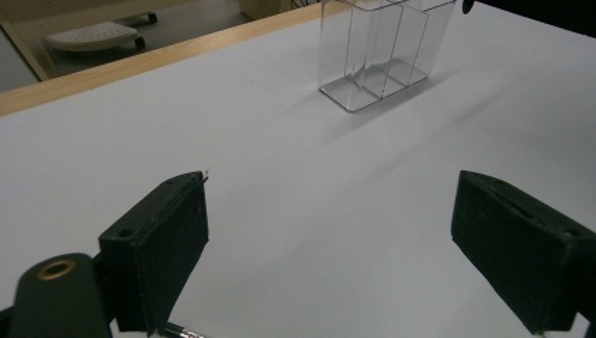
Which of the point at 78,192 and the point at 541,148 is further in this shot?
the point at 541,148

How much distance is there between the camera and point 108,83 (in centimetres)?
34.8

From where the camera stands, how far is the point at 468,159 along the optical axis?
266 millimetres

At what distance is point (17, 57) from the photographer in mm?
1068

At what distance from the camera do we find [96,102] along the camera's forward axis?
0.33m

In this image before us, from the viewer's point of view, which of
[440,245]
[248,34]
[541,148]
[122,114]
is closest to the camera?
[440,245]

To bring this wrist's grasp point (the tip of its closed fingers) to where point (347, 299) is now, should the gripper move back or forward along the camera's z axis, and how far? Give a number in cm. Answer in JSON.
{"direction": "forward", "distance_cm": 7.3}

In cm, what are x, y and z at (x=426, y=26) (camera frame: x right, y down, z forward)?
(12.4, -13.6, 29.0)

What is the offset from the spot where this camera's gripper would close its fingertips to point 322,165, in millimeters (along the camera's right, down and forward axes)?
(11, -9, 150)

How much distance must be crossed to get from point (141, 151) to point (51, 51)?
1.84 meters

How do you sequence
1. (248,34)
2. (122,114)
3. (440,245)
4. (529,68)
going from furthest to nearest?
1. (248,34)
2. (529,68)
3. (122,114)
4. (440,245)

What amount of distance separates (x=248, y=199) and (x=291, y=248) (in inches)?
2.14

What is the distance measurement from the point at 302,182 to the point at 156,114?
0.17 m

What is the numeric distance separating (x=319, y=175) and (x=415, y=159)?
0.284 ft

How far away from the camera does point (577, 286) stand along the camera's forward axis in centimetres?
6.1

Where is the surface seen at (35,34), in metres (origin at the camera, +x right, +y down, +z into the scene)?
(-0.939, -0.479, 1.087)

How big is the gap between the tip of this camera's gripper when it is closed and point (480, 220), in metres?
0.05

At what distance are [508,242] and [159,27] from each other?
7.011 feet

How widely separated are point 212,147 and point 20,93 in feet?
0.94

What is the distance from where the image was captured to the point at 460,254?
205 mm

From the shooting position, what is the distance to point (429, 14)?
28.1cm

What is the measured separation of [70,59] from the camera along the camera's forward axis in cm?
159.1

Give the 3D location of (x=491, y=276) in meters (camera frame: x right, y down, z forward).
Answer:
(0.052, 0.029, 0.081)

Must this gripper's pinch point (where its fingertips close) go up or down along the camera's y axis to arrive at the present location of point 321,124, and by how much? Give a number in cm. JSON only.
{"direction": "up", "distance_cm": 4.9}

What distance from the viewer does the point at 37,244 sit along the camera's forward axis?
211 mm

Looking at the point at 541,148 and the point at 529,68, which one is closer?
the point at 541,148

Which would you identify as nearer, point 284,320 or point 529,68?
point 284,320
